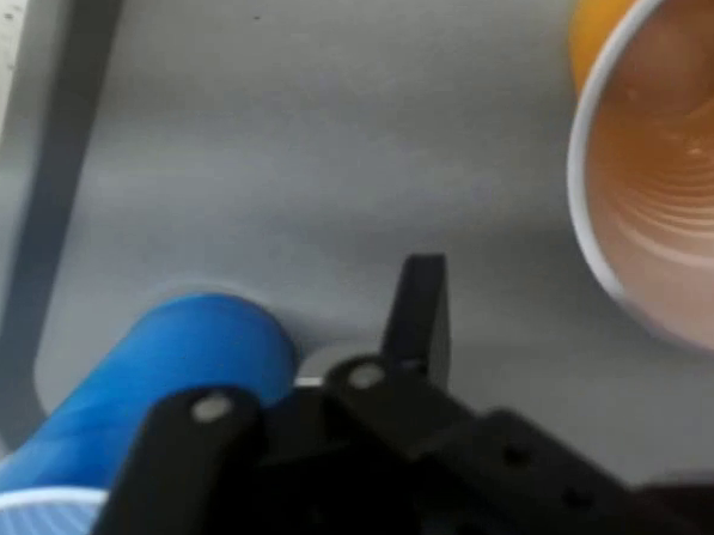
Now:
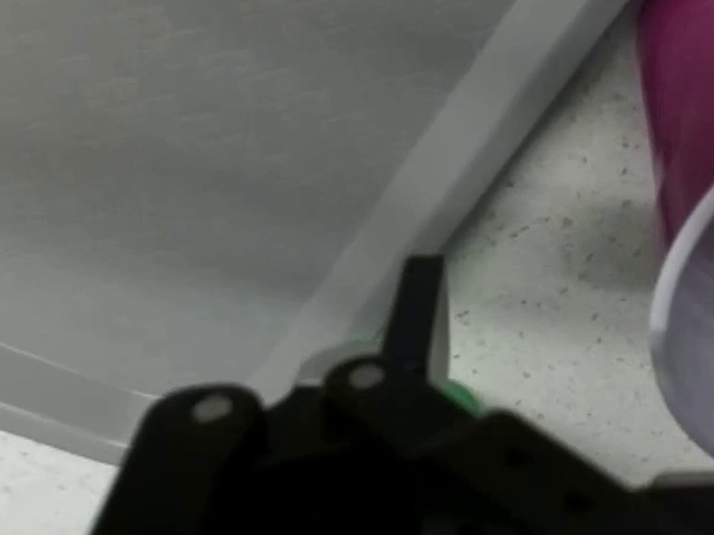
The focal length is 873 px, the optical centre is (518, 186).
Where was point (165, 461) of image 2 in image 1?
on the gripper
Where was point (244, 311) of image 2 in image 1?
out of view
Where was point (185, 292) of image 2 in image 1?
out of view
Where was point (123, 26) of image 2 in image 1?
out of view
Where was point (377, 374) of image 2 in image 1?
on the gripper
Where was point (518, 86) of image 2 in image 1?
out of view
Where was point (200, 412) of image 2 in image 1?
on the gripper
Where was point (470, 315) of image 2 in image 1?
out of view
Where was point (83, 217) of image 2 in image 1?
out of view
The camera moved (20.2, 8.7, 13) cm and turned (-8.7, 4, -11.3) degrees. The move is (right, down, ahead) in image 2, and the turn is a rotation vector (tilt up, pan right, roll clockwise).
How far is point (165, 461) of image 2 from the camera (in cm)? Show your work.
In image 1: it moves with the camera, so can't triangulate
Depth by eye ≈ 9.6 cm
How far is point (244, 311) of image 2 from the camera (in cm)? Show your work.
In image 1: out of view, so can't triangulate
Depth by eye ≈ 28.0 cm
